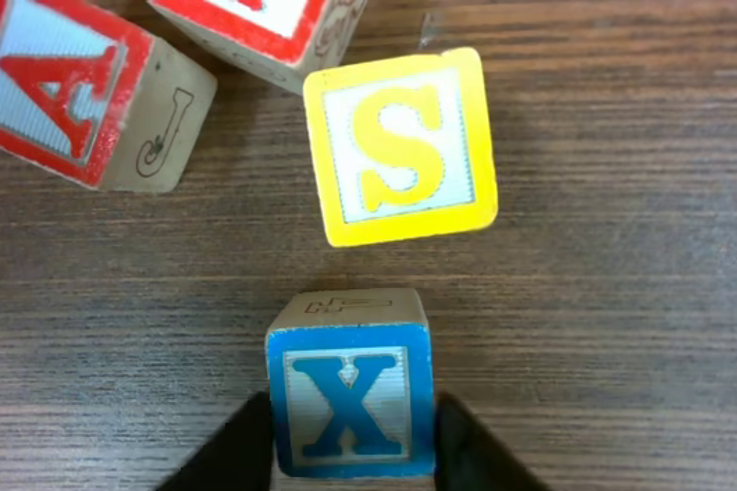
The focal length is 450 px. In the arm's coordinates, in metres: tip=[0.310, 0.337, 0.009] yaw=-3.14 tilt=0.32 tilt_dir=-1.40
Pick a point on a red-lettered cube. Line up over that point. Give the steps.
Red-lettered cube: at (280, 36)
Spot straight below the gripper: (353, 414)
Gap right in the image ≈ -0.012 m
Gap up in the image ≈ 0.072 m
Image right, in the arm's axes = (cos(yaw), sin(yaw)) = (cos(-3.14), sin(-3.14)) = (-1.000, -0.002)
Image up, in the arm's axes = (-sin(yaw), cos(yaw)) = (0.002, -1.000)
Move = gap right * image right + gap up * image up = -0.012 * (-1.000, -0.002) + 0.072 * (0.002, -1.000) = (0.012, -0.072) m
New position = tip + move = (0.310, 0.337) + (0.012, -0.072) = (0.322, 0.265) m
Distance to move = sqrt(0.012^2 + (-0.072)^2) = 0.073 m
Lined up before moving (within 0.02 m)? 0.073 >= 0.02, so no
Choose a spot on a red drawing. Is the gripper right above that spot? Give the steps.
Red drawing: at (70, 71)
Spot straight below the gripper: (353, 414)
Gap right in the image ≈ -0.049 m
Gap up in the image ≈ 0.067 m
Image right, in the arm's axes = (cos(yaw), sin(yaw)) = (cos(-3.14), sin(-3.14)) = (-1.000, -0.002)
Image up, in the arm's axes = (-sin(yaw), cos(yaw)) = (0.002, -1.000)
Move = gap right * image right + gap up * image up = -0.049 * (-1.000, -0.002) + 0.067 * (0.002, -1.000) = (0.049, -0.067) m
New position = tip + move = (0.310, 0.337) + (0.049, -0.067) = (0.359, 0.270) m
Distance to move = sqrt(0.049^2 + (-0.067)^2) = 0.083 m
Lined up (within 0.02 m)? 0.083 >= 0.02, so no
